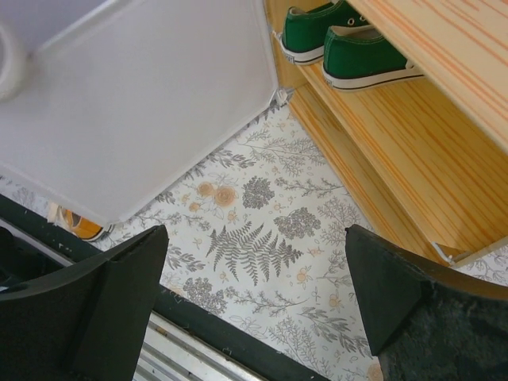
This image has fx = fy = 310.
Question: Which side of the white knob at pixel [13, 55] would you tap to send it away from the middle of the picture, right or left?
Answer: right

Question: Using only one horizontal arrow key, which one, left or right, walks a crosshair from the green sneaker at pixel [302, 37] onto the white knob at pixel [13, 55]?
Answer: left

